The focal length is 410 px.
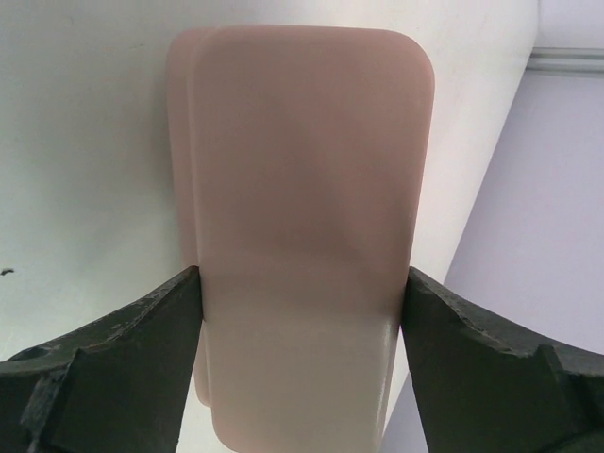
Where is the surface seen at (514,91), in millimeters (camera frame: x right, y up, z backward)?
(318, 202, -598)

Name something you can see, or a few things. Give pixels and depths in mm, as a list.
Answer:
- pink case [309, 170]: 115 mm

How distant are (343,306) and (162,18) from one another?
12.0cm

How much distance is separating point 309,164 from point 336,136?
0.01 meters

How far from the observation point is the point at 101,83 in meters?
0.14

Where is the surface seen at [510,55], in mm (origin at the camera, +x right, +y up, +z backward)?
(274, 225, -526)

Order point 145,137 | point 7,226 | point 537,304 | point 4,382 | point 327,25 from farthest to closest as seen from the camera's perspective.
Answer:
point 537,304, point 327,25, point 145,137, point 7,226, point 4,382

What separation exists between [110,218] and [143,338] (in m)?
0.08

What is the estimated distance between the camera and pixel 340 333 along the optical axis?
132 mm

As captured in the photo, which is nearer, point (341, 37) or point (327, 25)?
point (341, 37)

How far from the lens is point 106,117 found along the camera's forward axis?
0.460 ft

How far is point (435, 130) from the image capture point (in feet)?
1.26

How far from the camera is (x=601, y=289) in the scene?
51.8 centimetres

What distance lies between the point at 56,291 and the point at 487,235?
594 mm

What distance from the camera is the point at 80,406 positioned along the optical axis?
0.214 ft

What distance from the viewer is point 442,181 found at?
1.446 ft

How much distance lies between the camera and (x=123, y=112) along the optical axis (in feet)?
0.47

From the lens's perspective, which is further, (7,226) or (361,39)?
(7,226)
